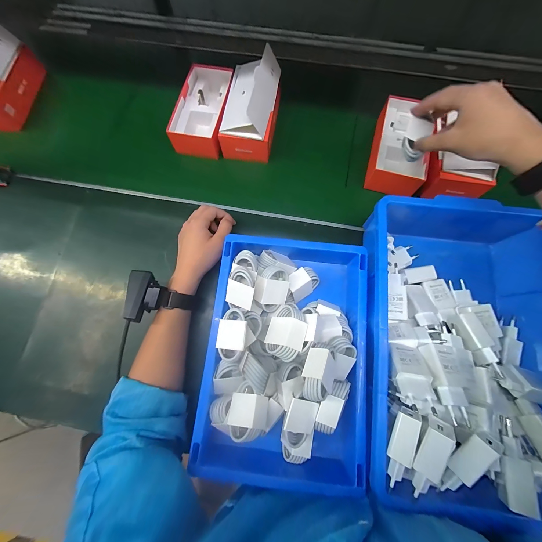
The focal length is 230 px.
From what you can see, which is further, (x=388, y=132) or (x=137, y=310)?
(x=388, y=132)

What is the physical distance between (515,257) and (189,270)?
496 millimetres

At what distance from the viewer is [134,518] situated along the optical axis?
214 millimetres

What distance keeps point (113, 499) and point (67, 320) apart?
11.25 inches

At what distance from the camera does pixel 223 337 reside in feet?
0.971

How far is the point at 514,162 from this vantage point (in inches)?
9.72

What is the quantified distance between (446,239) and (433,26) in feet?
3.170

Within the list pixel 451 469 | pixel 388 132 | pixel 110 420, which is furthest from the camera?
pixel 388 132

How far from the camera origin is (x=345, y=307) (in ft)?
1.211

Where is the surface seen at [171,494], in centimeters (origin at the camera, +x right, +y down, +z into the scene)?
(-10.1, 22.8, 23.8)

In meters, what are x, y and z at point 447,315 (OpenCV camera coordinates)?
(0.262, 0.066, 0.346)

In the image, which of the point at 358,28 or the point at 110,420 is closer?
the point at 110,420

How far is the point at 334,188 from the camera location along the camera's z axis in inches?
21.48

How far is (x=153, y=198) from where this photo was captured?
42.7cm

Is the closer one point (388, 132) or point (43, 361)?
point (43, 361)

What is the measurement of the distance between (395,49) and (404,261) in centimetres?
53.8

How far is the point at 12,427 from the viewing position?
3.485 feet

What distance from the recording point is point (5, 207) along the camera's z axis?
0.445 meters

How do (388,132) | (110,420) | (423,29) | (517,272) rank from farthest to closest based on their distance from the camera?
(423,29) → (388,132) → (517,272) → (110,420)

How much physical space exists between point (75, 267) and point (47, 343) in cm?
12.9

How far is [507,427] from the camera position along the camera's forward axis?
25.9 cm

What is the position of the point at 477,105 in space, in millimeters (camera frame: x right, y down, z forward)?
(229, -183, 258)

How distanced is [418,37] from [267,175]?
0.906m
